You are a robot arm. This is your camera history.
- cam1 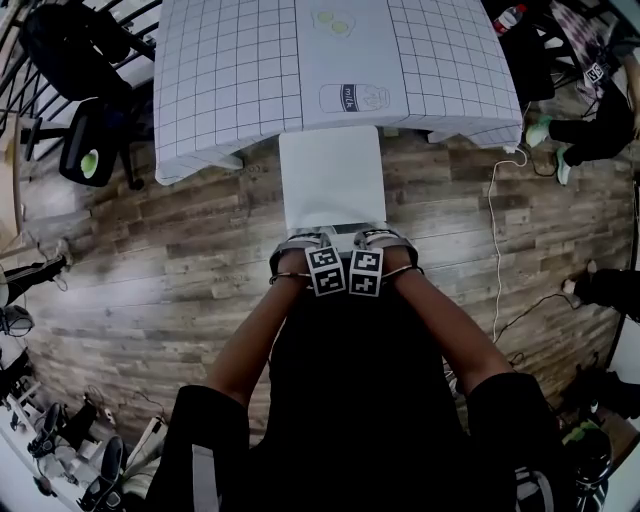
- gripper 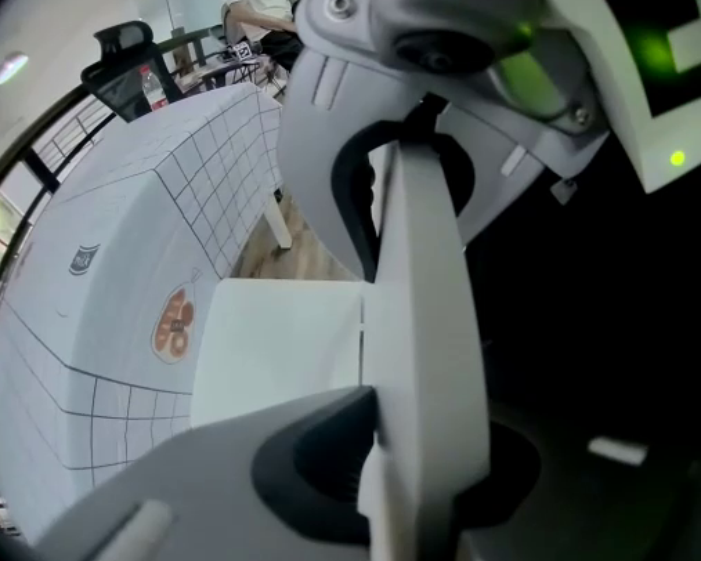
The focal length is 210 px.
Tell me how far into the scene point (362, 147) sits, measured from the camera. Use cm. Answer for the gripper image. 6.3 cm
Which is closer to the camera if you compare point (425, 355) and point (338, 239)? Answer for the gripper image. point (425, 355)
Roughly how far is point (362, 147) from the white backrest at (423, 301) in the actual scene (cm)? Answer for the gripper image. 5.6 cm
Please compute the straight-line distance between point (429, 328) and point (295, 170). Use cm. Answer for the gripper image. 7.2 cm
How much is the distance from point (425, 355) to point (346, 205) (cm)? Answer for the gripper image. 6.3 cm
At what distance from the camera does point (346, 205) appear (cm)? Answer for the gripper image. 8.1 cm
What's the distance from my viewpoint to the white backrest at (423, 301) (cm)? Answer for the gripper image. 6.7 cm
